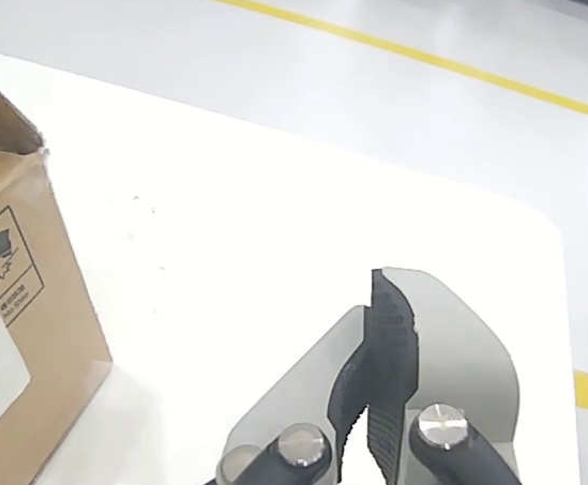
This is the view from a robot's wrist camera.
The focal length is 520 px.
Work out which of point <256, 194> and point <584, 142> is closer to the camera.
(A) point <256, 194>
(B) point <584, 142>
A

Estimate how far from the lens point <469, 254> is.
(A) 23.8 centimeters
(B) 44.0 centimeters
B

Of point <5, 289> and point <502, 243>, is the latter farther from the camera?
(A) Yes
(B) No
A

